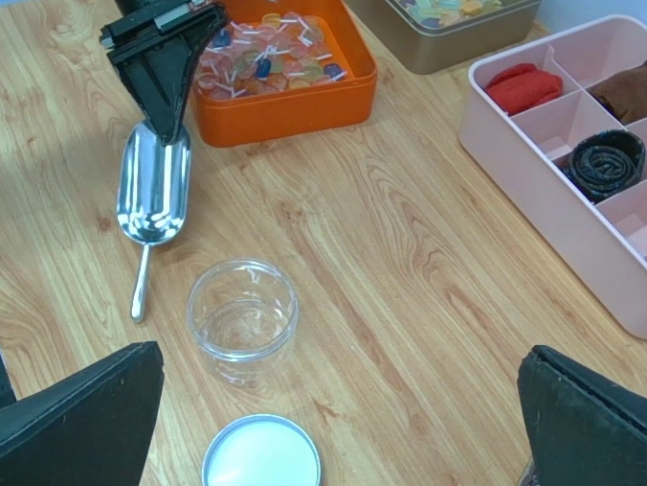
(1) How far are the tips of the gripper jaws from the shiny metal scoop at (153, 186)? No need to be exact. Don't use digits.
Solution: forty-two centimetres
(2) Tell me whether the jaws would still fall short of the white lid at (259, 461) once pushed 6 centimetres along their axis. Return a boolean.
Solution: true
(3) Compute the lateral displacement of the white lid at (259, 461) from the center of the fingertips. No need to be exact. Don't use digits.
Solution: left six centimetres
